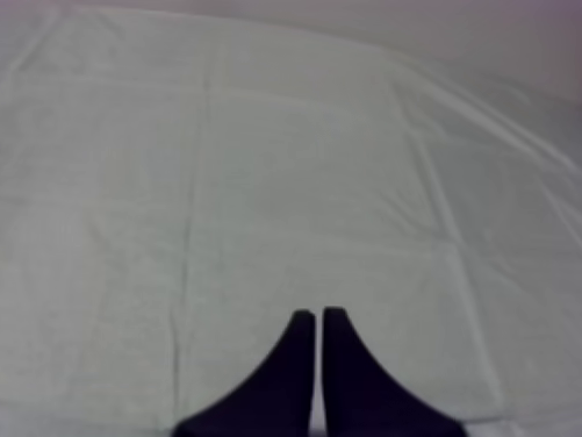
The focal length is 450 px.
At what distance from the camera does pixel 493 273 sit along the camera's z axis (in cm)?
35.2

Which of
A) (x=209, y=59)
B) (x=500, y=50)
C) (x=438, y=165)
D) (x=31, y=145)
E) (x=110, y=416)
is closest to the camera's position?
(x=110, y=416)

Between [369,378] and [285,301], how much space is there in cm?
22.9

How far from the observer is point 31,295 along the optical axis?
267mm

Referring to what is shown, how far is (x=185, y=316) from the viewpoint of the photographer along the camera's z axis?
28.1 centimetres

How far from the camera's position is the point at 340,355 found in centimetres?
8.4

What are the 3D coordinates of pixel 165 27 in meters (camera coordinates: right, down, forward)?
(-0.168, -0.248, 0.538)

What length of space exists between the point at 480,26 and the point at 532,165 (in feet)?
0.788

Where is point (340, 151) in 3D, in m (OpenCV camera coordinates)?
(0.047, -0.064, 0.425)

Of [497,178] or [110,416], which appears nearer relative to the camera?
[110,416]

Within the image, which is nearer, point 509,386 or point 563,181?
point 509,386

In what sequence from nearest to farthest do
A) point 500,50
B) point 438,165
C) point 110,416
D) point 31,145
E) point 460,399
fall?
point 110,416 < point 460,399 < point 31,145 < point 438,165 < point 500,50

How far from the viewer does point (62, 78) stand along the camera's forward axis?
1.411 ft

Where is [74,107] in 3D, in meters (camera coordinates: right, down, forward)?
(-0.217, -0.109, 0.404)

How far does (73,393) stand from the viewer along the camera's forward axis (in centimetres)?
23.0

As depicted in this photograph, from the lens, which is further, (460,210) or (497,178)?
(497,178)

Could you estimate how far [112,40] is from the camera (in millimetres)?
497

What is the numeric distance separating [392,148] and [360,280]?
17.5 centimetres

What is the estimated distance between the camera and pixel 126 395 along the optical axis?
0.237 m

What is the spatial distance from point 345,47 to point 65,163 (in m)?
0.401

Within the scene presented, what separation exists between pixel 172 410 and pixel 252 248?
0.134 meters

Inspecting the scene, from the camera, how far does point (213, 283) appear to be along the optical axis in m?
0.302

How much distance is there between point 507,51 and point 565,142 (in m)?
0.169
